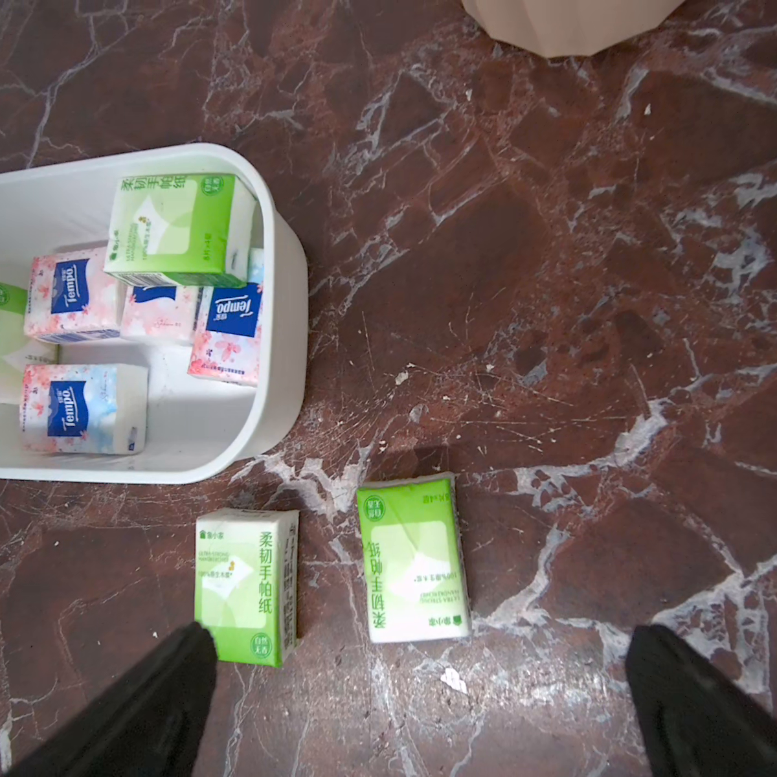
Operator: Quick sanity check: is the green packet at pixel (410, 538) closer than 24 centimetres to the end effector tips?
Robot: Yes
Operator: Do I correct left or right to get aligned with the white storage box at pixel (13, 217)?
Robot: left
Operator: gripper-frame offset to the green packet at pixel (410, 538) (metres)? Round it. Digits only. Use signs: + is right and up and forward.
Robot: [-0.01, -0.07, 0.10]
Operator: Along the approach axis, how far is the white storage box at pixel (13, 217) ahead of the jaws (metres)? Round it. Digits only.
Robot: 0.24
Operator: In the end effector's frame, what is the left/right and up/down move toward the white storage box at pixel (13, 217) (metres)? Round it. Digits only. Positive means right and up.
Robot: [-0.27, 0.06]
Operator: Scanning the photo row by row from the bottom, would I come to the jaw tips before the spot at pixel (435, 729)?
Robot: No
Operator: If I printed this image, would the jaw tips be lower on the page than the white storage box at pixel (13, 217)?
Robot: Yes
